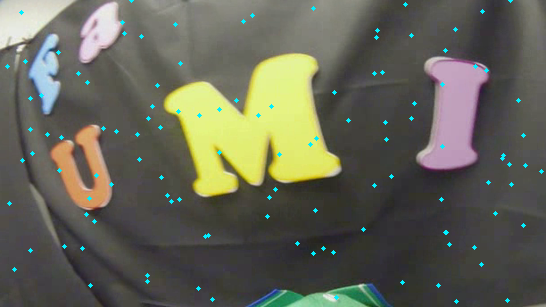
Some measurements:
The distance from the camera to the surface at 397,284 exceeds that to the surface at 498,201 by 3.6 in.
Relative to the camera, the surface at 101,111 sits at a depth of 30.2 in.
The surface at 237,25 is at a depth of 24.5 in.
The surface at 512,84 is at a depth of 19.4 in.
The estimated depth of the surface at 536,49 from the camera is 17.8 in.
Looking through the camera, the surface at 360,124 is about 23.5 in away.
